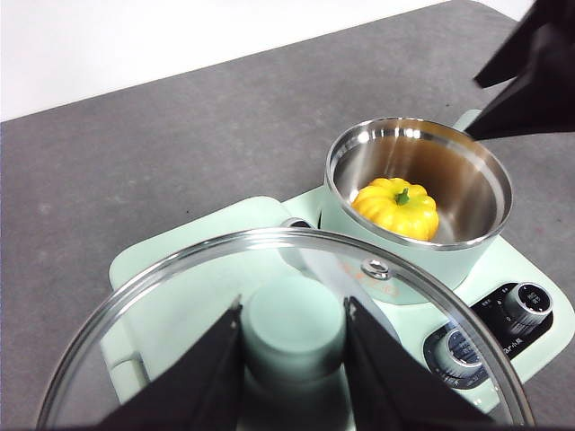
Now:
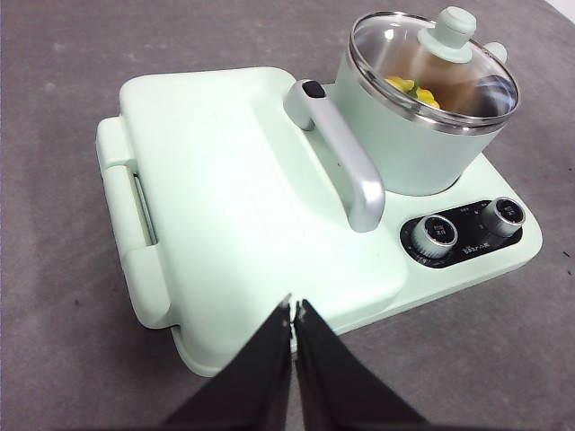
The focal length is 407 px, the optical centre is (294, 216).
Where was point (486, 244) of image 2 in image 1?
[518, 340]
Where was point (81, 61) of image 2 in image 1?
[69, 218]
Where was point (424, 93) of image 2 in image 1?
[414, 191]
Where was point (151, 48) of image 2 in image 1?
[135, 183]
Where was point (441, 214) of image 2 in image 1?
hidden
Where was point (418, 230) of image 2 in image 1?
[442, 351]
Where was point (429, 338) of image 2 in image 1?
out of view
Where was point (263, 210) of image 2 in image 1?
hidden
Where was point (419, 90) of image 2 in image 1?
[408, 189]
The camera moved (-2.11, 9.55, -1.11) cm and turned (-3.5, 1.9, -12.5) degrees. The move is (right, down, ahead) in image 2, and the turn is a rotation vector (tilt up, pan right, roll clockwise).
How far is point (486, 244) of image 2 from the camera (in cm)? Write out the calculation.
Match in image 1: (518, 340)
Lens distortion: small
With the camera's turn undone = (518, 340) rotated by (3.5, -1.9, 12.5) degrees = (469, 354)
Parallax in y = 354 - 244 = 110 px
Pixels from centre = 354 - 216 = 138 px
Depth = (focal length * move down - pixels from centre * move ahead) / parallax = (407 * 9.55 - 138 * (-1.11)) / 110 = (3886.85 - (-153.18)) / 110 = 4040.03 / 110 = 36.7 cm
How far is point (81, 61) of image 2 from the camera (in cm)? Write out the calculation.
Match in image 1: (69, 218)
Lens distortion: small
With the camera's turn undone = (69, 218) rotated by (3.5, -1.9, 12.5) degrees = (58, 142)
Parallax in y = 142 - 61 = 81 px
Pixels from centre = 142 - 216 = -74 px
Depth = (focal length * move down - pixels from centre * move ahead) / parallax = (407 * 9.55 - (-74) * (-1.11)) / 81 = (3886.85 - 82.14) / 81 = 3804.71 / 81 = 47.0 cm
